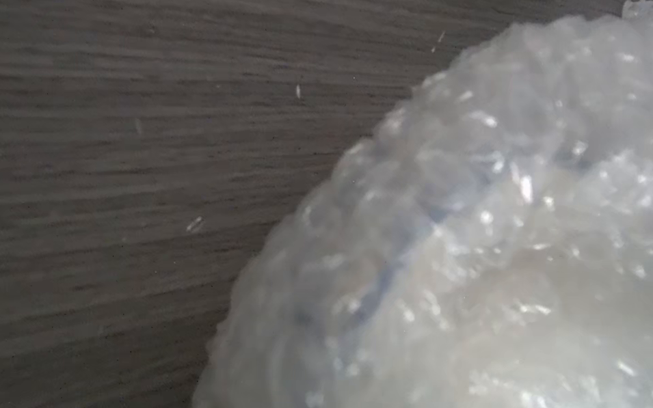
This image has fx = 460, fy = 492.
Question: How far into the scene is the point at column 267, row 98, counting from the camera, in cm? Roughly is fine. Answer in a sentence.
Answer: The point at column 267, row 98 has a depth from the camera of 11 cm.

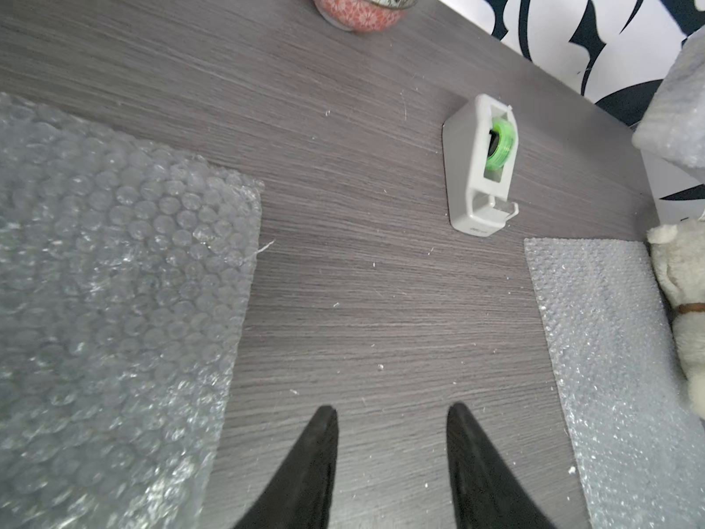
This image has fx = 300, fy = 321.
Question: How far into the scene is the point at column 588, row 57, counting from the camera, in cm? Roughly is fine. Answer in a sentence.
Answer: The point at column 588, row 57 has a depth from the camera of 45 cm.

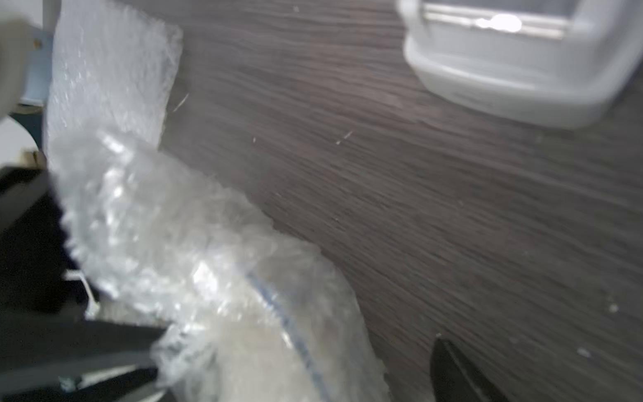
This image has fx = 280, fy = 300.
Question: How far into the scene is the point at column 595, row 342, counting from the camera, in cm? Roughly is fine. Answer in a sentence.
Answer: The point at column 595, row 342 has a depth from the camera of 7 cm.

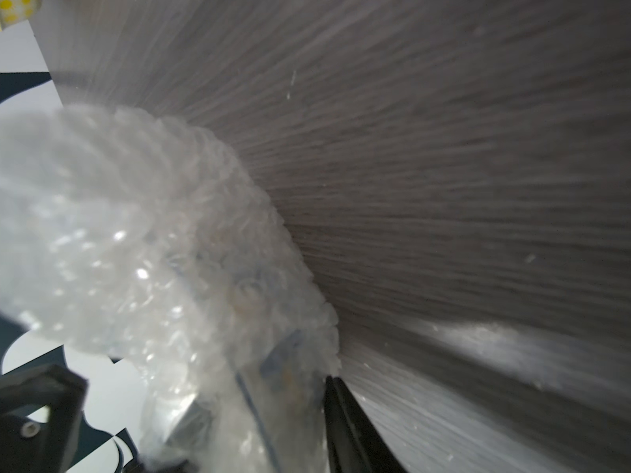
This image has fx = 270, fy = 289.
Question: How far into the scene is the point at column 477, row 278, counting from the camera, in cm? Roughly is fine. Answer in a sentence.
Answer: The point at column 477, row 278 has a depth from the camera of 7 cm.

